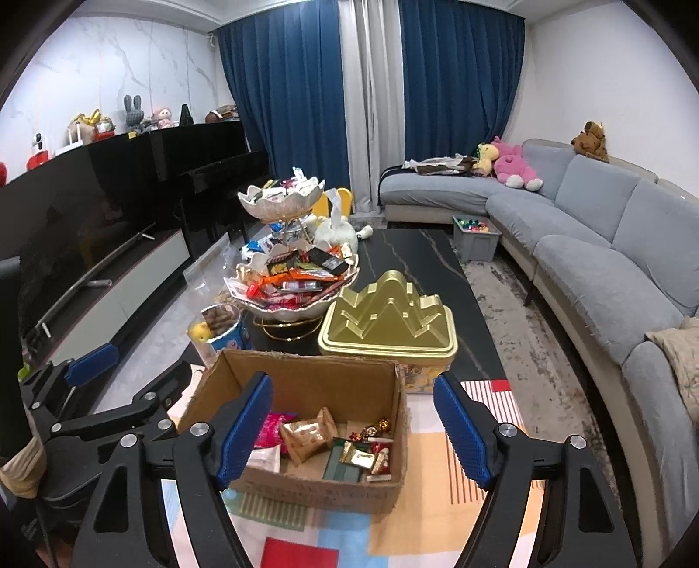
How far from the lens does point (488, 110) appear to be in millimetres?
1825

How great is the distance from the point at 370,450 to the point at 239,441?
29.6cm

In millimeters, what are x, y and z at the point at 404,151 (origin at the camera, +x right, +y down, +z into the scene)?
(484, -1415, 2241)

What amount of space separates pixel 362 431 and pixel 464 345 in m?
0.28

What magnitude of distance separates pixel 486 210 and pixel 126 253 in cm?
238.3

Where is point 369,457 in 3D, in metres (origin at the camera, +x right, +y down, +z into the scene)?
(0.022, 0.207, 0.315)

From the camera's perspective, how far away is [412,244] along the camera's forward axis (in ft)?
2.95

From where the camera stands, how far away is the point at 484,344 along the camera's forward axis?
1.665 feet

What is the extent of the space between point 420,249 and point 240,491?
82.5cm

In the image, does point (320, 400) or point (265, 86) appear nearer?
point (320, 400)

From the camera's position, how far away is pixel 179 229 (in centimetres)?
143.8

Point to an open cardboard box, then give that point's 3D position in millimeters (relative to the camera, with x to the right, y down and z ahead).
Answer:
(306, 367), at (-58, 81, 319)

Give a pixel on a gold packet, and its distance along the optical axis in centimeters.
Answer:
(306, 439), 32.8 centimeters

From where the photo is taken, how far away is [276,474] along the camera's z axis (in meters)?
0.19

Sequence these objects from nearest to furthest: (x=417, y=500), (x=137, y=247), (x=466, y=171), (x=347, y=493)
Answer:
(x=347, y=493) < (x=417, y=500) < (x=137, y=247) < (x=466, y=171)

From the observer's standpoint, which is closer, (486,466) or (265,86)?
(486,466)

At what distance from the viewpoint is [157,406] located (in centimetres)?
10.2

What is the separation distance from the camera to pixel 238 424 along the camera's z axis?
0.08m

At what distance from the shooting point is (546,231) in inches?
39.56
